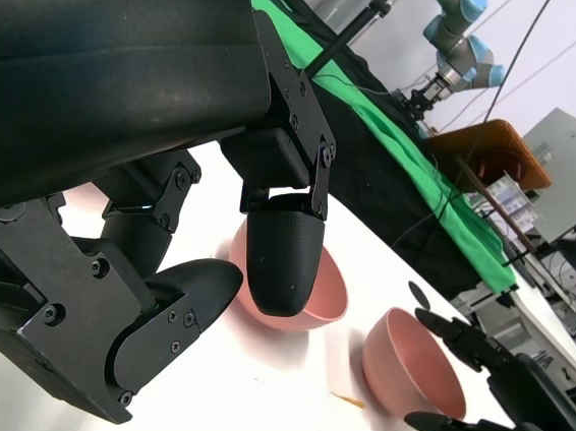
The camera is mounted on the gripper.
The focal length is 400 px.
**Question:** how far between the surface at (x=64, y=413) and the surface at (x=565, y=253)
[cm]
**Answer:** 314.2 cm

**Question:** how far between the surface at (x=430, y=227) and the surface at (x=499, y=291)
[cm]
**Answer:** 25.9 cm

**Question:** how far between the surface at (x=402, y=336) and the surface at (x=538, y=64)
[cm]
**Answer:** 214.6 cm

**Question:** Let me know the depth of the surface at (x=538, y=64). [cm]
**Answer:** 204.2 cm

**Question:** Say which is nearer to the lens: the surface at (x=402, y=336) or the surface at (x=499, y=291).
**Answer:** The surface at (x=402, y=336)

**Question:** What's the range from the camera to the surface at (x=470, y=131)? [cm]
**Answer:** 112.9 cm

